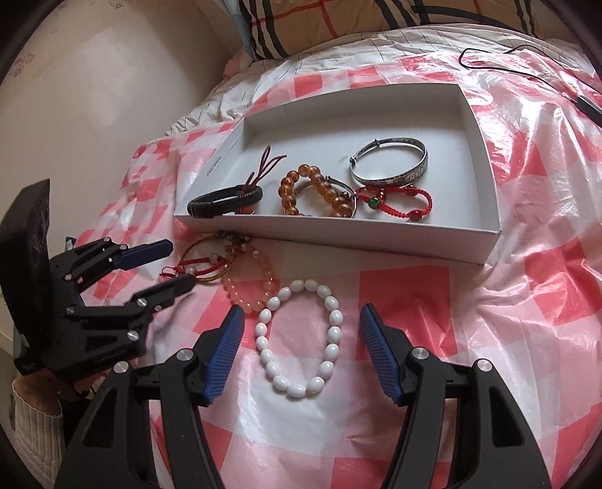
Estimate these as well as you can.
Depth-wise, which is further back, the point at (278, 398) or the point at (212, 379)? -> The point at (278, 398)
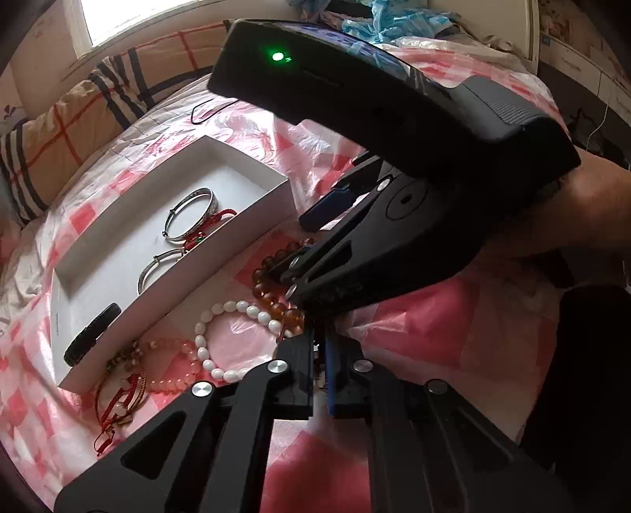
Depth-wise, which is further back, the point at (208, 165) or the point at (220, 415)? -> The point at (208, 165)
